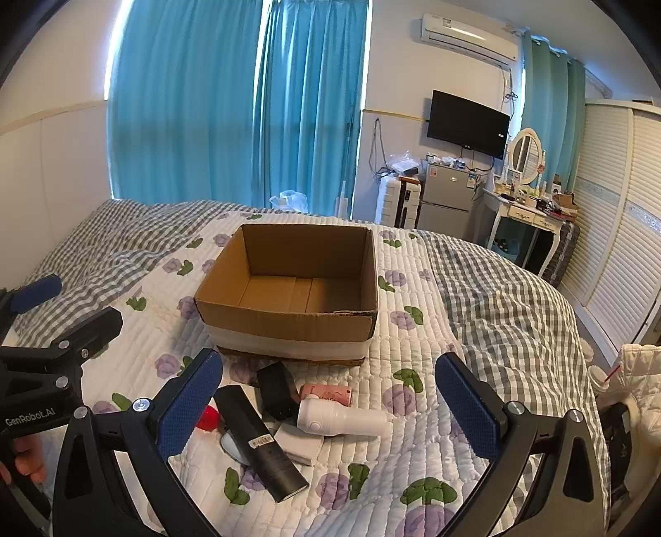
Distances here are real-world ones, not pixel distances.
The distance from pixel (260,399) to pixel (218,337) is 9.8 cm.
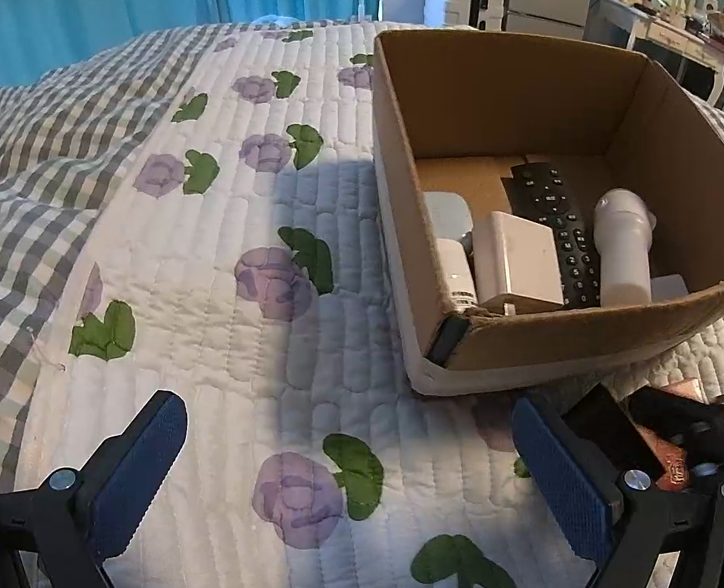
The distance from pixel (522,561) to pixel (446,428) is 7.7 cm.
